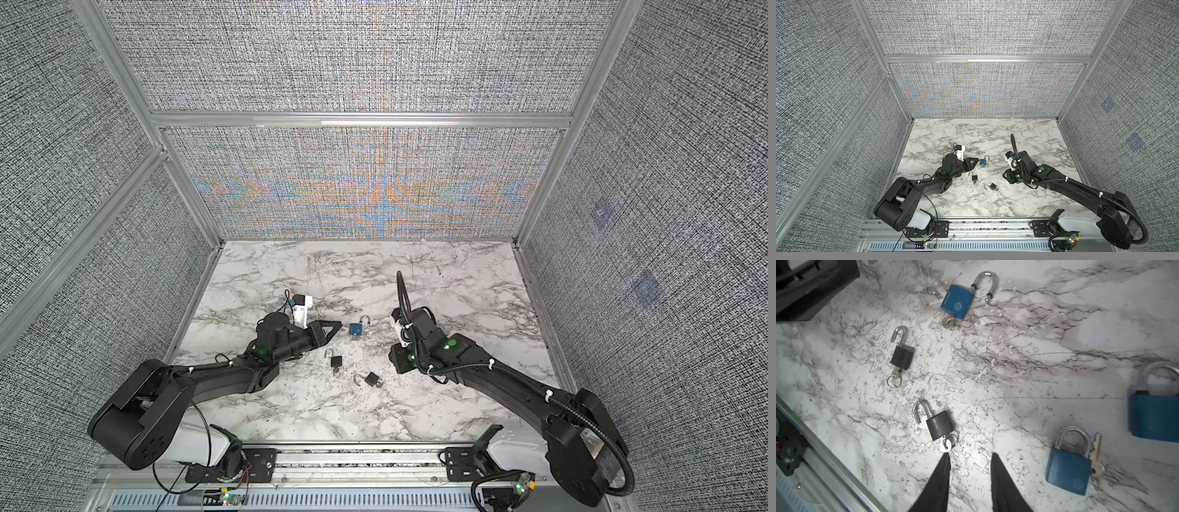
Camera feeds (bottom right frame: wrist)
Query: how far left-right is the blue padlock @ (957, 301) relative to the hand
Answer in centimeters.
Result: 1.7 centimeters left.
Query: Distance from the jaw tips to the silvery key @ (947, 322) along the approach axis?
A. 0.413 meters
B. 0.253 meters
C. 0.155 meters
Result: C. 0.155 meters
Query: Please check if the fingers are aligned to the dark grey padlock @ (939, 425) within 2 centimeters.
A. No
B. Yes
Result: A. No
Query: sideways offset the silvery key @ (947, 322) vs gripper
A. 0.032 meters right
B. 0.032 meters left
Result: B. 0.032 meters left
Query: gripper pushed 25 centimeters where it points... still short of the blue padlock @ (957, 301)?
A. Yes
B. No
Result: B. No
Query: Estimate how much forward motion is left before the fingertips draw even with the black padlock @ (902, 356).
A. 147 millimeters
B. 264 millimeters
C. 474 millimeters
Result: A. 147 millimeters
